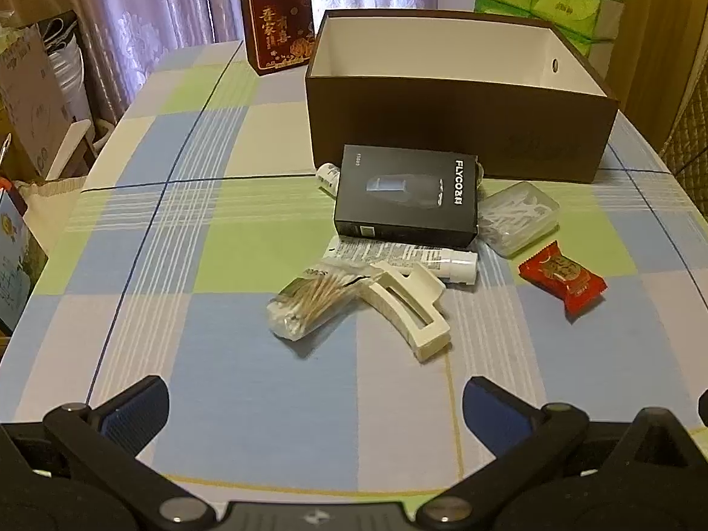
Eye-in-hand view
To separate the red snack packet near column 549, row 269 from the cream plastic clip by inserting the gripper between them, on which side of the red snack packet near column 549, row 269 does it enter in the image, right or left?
Left.
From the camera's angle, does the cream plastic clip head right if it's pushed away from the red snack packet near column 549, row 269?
No.
